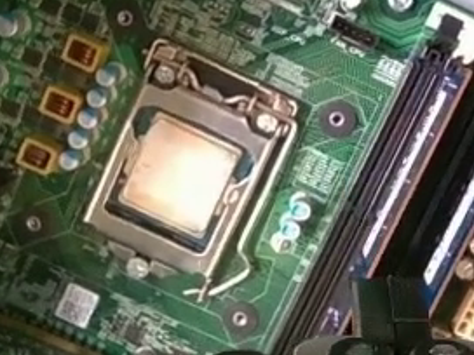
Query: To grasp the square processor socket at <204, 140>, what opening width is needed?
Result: 5.1 cm
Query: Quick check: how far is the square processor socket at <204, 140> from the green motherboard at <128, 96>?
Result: 2.8 cm
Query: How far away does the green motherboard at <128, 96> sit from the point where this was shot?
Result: 22.0 cm
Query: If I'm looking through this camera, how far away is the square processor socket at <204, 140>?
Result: 21.9 cm
